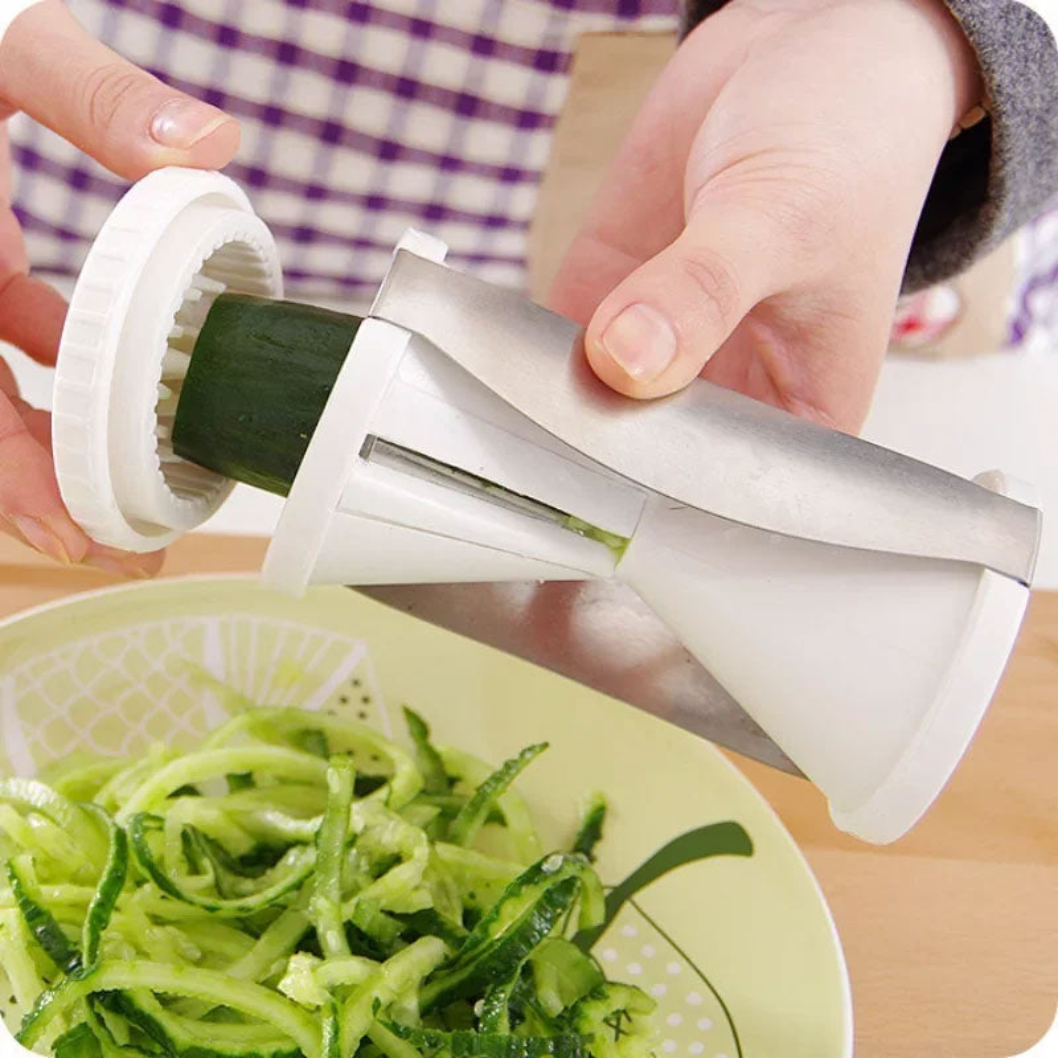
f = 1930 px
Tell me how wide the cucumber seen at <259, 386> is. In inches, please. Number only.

1.4

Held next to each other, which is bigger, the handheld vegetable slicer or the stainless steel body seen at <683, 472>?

handheld vegetable slicer

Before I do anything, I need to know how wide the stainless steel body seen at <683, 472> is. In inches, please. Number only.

2.3

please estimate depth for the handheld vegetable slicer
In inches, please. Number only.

14.3

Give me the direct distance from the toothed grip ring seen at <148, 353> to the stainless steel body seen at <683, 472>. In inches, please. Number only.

3.9

